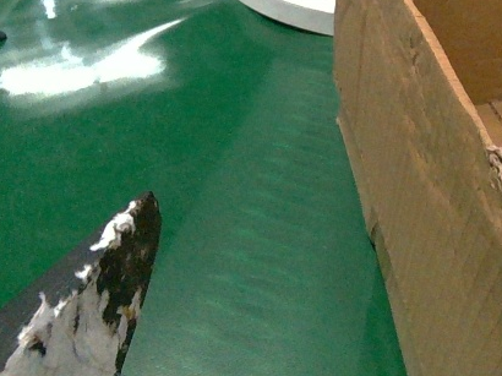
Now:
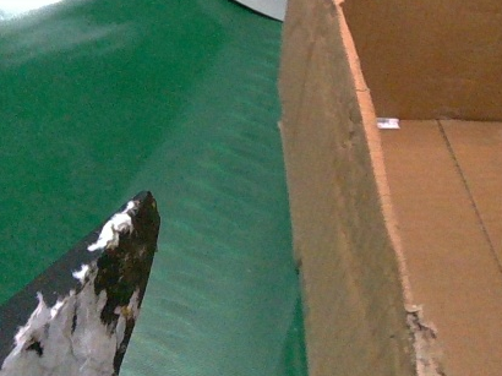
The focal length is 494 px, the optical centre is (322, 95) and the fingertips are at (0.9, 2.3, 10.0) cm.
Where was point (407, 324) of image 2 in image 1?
[491, 162]
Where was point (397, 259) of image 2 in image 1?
[473, 120]
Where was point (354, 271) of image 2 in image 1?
[433, 174]
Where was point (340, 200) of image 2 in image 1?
[411, 125]
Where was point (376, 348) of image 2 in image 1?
[464, 217]
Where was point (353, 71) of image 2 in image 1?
[408, 5]
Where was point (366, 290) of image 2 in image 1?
[448, 178]
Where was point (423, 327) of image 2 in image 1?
out of view
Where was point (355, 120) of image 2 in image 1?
[416, 42]
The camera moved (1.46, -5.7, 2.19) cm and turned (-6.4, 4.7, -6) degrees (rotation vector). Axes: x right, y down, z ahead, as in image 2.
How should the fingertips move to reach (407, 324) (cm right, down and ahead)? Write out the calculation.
Match in image 1: (491, 162)
Lens distortion: small
Corrected for the turn = (491, 162) rotated by (6.4, -4.7, 6) degrees = (441, 120)
Shift in y = 120 − 324 = -204 px
Pixels from centre = 120 − 95 = 25 px
Depth = (focal length × move down − pixels from centre × move ahead) ÷ shift = (494 × (-5.7) − 25 × 2.19) ÷ (-204) = (-2815.8 − 54.75) ÷ (-204) = -2870.55 ÷ (-204) = 14.1 cm
Right of the camera = (x − centre x) × depth ÷ focal length = (407 − 322) × 14.1 ÷ 494 = 2.4 cm
Down from the camera = (y − centre y) × depth ÷ focal length = (324 − 95) × 14.1 ÷ 494 = 6.5 cm
From the fingertips = (right, down, depth) − fingertips = (2.4, 6.5, 14.1) − (0.9, 2.3, 10.0) = (1.5, 4.2, 4.1) cm
Between the fingers? no
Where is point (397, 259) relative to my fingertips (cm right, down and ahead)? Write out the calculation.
Match in image 1: (473, 120)
Lens distortion: small
Corrected for the turn = (473, 120) rotated by (6.4, -4.7, 6) degrees = (429, 78)
Shift in y = 78 − 259 = -181 px
Pixels from centre = 78 − 95 = -17 px
Depth = (focal length × move down − pixels from centre × move ahead) ÷ shift = (494 × (-5.7) − (-17) × 2.19) ÷ (-181) = (-2815.8 − (-37.23)) ÷ (-181) = -2778.57 ÷ (-181) = 15.4 cm
Right of the camera = (x − centre x) × depth ÷ focal length = (397 − 322) × 15.4 ÷ 494 = 2.3 cm
Down from the camera = (y − centre y) × depth ÷ focal length = (259 − 95) × 15.4 ÷ 494 = 5.1 cm
From the fingertips = (right, down, depth) − fingertips = (2.3, 5.1, 15.4) − (0.9, 2.3, 10.0) = (1.4, 2.8, 5.4) cm
Between the fingers? no
